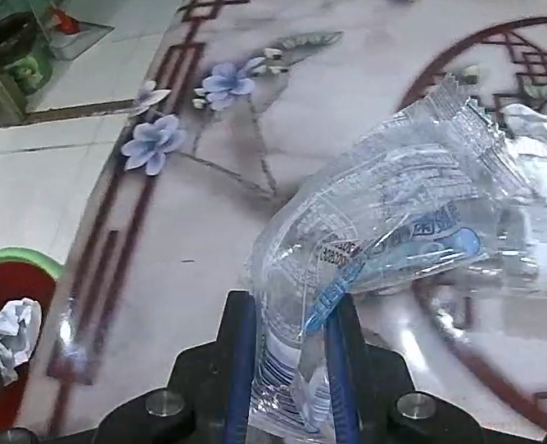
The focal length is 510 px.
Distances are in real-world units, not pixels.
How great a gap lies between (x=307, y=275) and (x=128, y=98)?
1698mm

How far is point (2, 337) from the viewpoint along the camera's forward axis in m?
0.216

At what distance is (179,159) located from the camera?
412 millimetres

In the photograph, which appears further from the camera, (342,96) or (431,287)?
(342,96)

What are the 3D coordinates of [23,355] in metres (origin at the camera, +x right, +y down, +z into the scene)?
(-0.119, 0.066, 0.214)

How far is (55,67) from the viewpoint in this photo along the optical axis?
74.44 inches

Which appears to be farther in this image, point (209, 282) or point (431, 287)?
point (209, 282)

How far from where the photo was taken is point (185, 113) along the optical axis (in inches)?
17.44

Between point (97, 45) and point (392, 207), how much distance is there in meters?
2.074

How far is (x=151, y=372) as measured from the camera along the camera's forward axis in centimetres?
31.1

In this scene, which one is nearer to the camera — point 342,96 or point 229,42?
point 342,96

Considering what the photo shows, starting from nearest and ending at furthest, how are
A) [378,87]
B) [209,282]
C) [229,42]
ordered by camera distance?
[209,282], [378,87], [229,42]

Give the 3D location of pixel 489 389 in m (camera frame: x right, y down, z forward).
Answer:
(0.124, 0.100, 0.265)

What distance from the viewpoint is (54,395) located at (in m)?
0.312

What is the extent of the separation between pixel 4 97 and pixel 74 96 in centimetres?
27.5

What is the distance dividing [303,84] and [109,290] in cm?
24.1

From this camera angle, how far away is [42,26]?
1.822 meters

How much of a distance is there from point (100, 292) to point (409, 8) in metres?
0.401

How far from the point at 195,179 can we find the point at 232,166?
0.102 ft

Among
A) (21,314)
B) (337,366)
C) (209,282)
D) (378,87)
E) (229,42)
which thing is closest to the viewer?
(337,366)

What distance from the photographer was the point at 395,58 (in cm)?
43.5

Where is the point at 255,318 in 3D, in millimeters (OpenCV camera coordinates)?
(-4, 22, 113)

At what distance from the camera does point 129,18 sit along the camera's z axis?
6.535 feet
